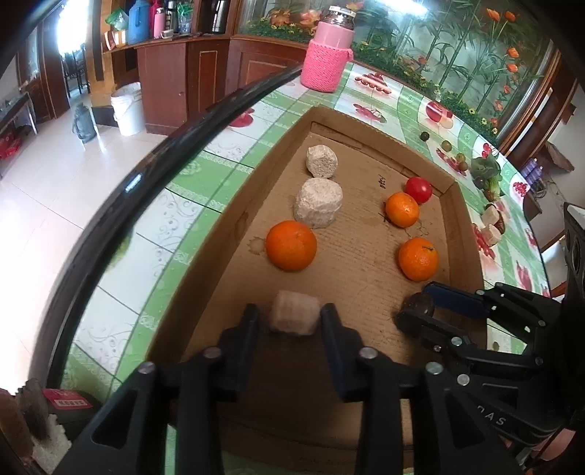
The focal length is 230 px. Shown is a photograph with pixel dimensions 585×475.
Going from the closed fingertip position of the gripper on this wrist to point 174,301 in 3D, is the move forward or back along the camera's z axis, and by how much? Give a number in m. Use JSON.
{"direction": "back", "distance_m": 0.039}

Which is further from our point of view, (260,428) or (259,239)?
(259,239)

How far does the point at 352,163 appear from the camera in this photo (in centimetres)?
22.6

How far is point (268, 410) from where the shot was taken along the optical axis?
103 mm

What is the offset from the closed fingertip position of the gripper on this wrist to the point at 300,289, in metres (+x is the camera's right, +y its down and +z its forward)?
(0.008, -0.011, 0.012)

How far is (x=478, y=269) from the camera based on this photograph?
150 mm

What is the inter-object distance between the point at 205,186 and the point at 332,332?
5.85 inches

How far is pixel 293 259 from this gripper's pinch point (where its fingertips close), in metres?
0.030

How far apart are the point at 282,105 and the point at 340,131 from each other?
105 millimetres

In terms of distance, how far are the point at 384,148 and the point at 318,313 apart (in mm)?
216

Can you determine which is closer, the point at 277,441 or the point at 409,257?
the point at 277,441

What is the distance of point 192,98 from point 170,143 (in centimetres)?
127.5

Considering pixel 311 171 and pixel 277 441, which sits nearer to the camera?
pixel 277 441

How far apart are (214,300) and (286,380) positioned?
6.4cm

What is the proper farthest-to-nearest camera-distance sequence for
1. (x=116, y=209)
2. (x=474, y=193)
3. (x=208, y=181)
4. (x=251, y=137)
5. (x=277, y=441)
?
(x=474, y=193)
(x=251, y=137)
(x=208, y=181)
(x=116, y=209)
(x=277, y=441)

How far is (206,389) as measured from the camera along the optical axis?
5.8cm

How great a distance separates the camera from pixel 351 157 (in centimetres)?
23.2

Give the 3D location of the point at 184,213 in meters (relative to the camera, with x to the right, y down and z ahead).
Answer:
(-0.079, -0.029, 0.155)

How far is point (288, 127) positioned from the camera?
0.243 m

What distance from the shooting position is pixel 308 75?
0.319 m

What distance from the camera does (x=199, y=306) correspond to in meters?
0.118

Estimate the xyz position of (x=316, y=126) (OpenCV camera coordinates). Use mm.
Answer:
(33, -149, 238)

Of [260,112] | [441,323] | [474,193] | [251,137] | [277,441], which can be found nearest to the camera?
[277,441]

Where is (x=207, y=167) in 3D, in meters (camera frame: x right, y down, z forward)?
(-0.073, -0.076, 0.182)

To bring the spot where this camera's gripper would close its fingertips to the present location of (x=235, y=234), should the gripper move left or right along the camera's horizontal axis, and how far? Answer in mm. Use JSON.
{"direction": "left", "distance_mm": 34}

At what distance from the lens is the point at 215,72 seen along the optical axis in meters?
0.955

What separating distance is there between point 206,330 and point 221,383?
0.059 metres
